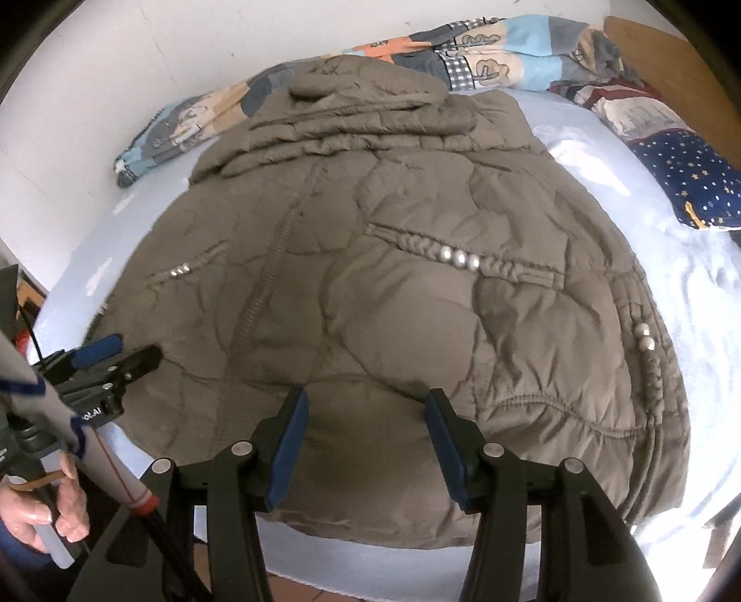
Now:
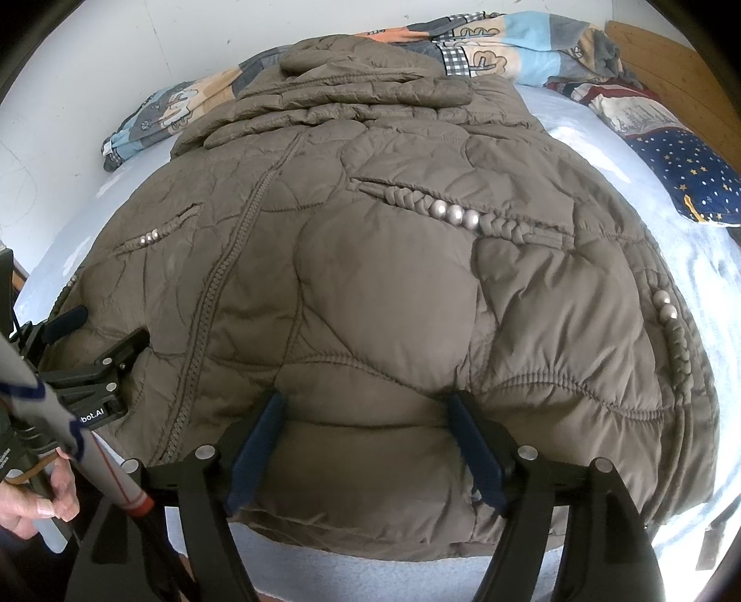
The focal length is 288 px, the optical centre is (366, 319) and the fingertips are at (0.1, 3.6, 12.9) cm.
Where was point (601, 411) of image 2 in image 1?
[584, 429]
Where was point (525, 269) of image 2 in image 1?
[520, 306]
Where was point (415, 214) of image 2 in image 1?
[424, 259]
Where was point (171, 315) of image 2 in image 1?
[209, 343]
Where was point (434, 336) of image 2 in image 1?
[439, 362]
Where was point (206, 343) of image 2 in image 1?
[243, 370]
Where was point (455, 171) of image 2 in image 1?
[459, 214]
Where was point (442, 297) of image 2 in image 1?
[447, 332]
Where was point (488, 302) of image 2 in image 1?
[488, 334]
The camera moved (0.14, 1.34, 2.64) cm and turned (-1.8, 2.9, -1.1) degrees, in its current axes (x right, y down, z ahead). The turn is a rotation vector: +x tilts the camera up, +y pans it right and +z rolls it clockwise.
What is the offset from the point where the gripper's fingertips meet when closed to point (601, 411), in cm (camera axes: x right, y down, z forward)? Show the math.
In image 1: (584, 429)
Lens distortion: too large to triangulate
Depth ≈ 8.5 cm
Right of the camera ≈ 9.8 cm
Down from the camera ≈ 3.8 cm
Offset = (right, down, depth) - fingertips = (9.8, 3.8, 8.5) - (0.1, 3.6, 12.9) = (9.7, 0.2, -4.4) cm
Would the fingertips close on that exact spot? no
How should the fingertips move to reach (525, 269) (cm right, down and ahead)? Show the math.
In image 1: (520, 306)
Lens distortion: too large to triangulate
Depth ≈ 11.9 cm
Right of the camera ≈ 7.5 cm
Down from the camera ≈ -2.4 cm
Offset = (right, down, depth) - fingertips = (7.5, -2.4, 11.9) - (0.1, 3.6, 12.9) = (7.4, -6.0, -1.0) cm
Would the fingertips close on that exact spot? no
